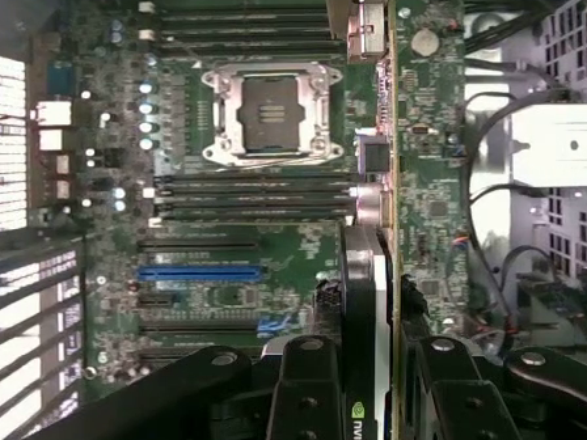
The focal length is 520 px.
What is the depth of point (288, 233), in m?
0.38
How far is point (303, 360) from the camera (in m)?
0.10
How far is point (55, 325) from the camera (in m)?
0.35
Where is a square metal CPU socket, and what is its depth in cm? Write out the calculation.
Position in the image: (271, 105)
Opposite edges: (214, 115), (328, 113)
Size in the image = sqrt((328 - 214)^2 + (115 - 113)^2) = 114 px
Real size ≈ 8.4 cm
Depth = focal length * real size / size in the image = 520 * 8.4 / 114 = 38.3 cm
